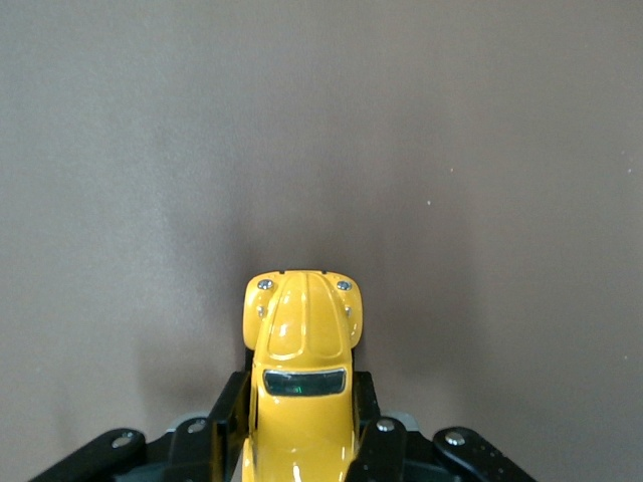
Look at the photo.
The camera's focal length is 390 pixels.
> How far is the spot at pixel column 454, row 234 from the spot at pixel column 419, row 281? Use inches. No need to be exact. Number only.
1
> Find the car. Give the pixel, then the depth in inches. Answer None if you can't see it.
column 300, row 350, 5 inches
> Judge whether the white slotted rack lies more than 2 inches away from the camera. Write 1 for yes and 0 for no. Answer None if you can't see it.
None
